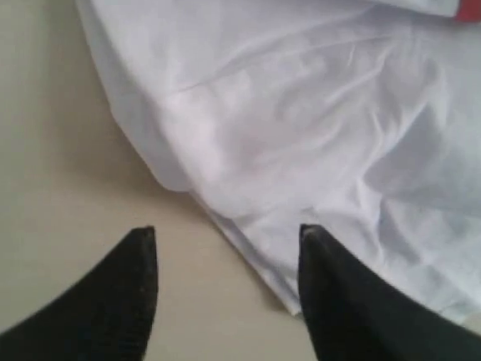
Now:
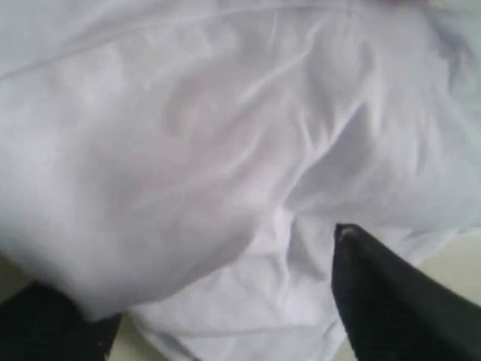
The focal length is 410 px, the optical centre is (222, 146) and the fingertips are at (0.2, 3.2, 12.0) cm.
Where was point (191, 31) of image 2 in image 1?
[292, 60]
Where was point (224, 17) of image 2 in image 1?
[315, 50]
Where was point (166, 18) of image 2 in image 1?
[277, 53]
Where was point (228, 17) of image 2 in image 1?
[318, 50]
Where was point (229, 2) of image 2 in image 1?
[318, 40]
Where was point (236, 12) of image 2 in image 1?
[324, 46]
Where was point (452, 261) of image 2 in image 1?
out of view
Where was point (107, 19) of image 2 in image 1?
[241, 55]
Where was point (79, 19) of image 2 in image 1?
[225, 55]
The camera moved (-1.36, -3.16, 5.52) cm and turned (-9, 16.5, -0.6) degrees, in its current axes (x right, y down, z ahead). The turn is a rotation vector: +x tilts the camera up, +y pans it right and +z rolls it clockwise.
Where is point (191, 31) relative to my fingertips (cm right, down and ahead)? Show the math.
In image 1: (292, 60)
Lens distortion: small
Corrected for the turn = (292, 60) rotated by (9, -16.5, 0.6) degrees = (175, -9)
Shift in y = -9 - 31 = -40 px
Pixels from centre = -9 - 146 = -155 px
Depth = (focal length * move down - pixels from centre * move ahead) / shift = (410 * (-3.16) - (-155) * 5.52) / (-40) = (-1295.6 - (-855.6)) / (-40) = -440 / (-40) = 11.0 cm
Right of the camera = (x - centre x) * depth / focal length = (191 - 222) * 11.0 / 410 = -0.8 cm
Down from the camera = (y - centre y) * depth / focal length = (31 - 146) * 11.0 / 410 = -3.1 cm
From the fingertips = (right, down, depth) - fingertips = (-0.8, -3.1, 11.0) - (0.2, 3.2, 12.0) = (-1.0, -6.3, -1.0) cm
If I closed now, would that point be between the fingertips? no
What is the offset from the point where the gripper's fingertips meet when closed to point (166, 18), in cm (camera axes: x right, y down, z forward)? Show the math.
In image 1: (277, 53)
Lens distortion: small
Corrected for the turn = (277, 53) rotated by (9, -16.5, 0.6) degrees = (159, -19)
Shift in y = -19 - 18 = -37 px
Pixels from centre = -19 - 146 = -165 px
Depth = (focal length * move down - pixels from centre * move ahead) / shift = (410 * (-3.16) - (-165) * 5.52) / (-37) = (-1295.6 - (-910.8)) / (-37) = -384.8 / (-37) = 10.4 cm
Right of the camera = (x - centre x) * depth / focal length = (166 - 222) * 10.4 / 410 = -1.4 cm
Down from the camera = (y - centre y) * depth / focal length = (18 - 146) * 10.4 / 410 = -3.2 cm
From the fingertips = (right, down, depth) - fingertips = (-1.4, -3.2, 10.4) - (0.2, 3.2, 12.0) = (-1.6, -6.4, -1.6) cm
If I closed now, would that point be between the fingertips? no
